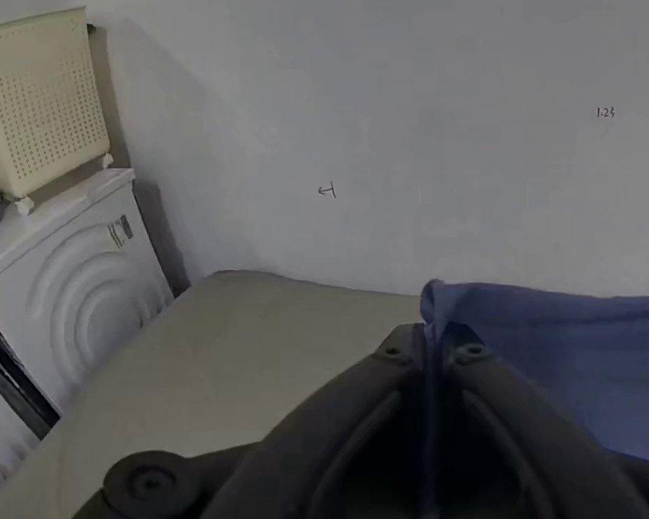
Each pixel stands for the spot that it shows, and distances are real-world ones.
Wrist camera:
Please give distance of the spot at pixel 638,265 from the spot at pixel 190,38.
128.3 cm
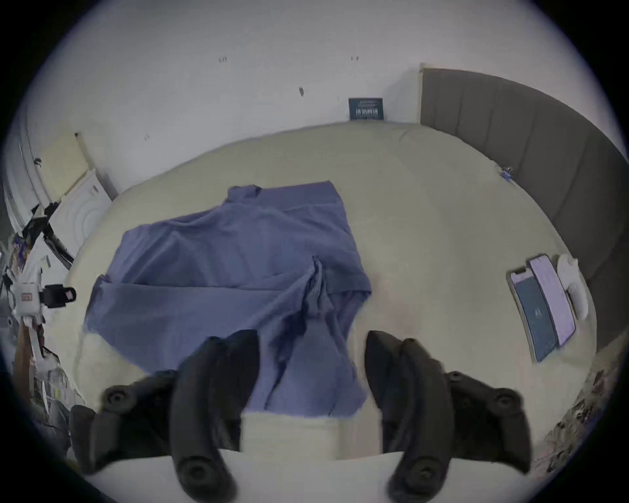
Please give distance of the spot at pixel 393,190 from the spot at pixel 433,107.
65.9 cm
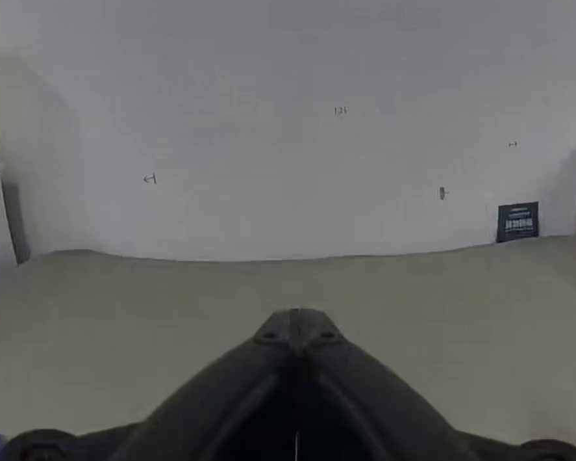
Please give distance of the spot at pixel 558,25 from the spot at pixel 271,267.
132.0 cm
